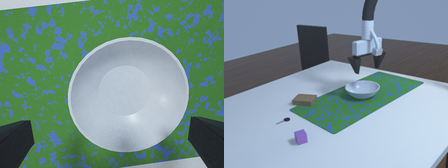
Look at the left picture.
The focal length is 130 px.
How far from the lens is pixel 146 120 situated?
177 millimetres

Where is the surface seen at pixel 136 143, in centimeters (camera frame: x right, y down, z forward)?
(3.2, 7.7, 16.5)

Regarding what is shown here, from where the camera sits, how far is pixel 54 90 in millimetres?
175

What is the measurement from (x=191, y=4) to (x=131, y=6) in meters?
0.075

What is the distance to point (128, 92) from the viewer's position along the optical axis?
17.7 centimetres

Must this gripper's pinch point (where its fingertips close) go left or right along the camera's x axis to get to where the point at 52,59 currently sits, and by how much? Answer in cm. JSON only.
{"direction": "left", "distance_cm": 7.7}

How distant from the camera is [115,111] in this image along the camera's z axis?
0.183 m

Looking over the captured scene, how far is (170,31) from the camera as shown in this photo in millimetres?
164

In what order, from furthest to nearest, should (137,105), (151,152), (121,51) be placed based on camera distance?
(151,152)
(137,105)
(121,51)

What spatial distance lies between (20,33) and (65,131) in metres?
0.144

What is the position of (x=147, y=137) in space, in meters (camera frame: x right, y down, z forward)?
(0.046, 0.070, 0.166)

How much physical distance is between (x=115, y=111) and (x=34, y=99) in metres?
0.114

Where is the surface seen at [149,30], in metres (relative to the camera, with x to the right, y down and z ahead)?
(0.047, -0.069, 0.162)

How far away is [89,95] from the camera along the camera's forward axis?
166 mm

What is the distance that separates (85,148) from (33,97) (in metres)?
0.109

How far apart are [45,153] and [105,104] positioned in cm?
12.4

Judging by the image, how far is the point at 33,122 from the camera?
0.185 meters

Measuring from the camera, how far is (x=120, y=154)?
0.206 meters

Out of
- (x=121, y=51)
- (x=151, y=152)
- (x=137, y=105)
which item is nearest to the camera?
(x=121, y=51)

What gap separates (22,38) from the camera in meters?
0.157

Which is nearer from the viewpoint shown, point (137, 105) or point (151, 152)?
point (137, 105)

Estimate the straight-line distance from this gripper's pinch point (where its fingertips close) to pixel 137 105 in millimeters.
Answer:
108

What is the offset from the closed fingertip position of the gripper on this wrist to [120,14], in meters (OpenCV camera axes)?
(0.010, -0.115, 0.075)

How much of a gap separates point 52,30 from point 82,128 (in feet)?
0.409

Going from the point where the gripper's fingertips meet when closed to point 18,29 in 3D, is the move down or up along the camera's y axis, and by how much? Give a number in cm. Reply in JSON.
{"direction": "up", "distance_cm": 9.6}

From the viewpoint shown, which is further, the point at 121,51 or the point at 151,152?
the point at 151,152
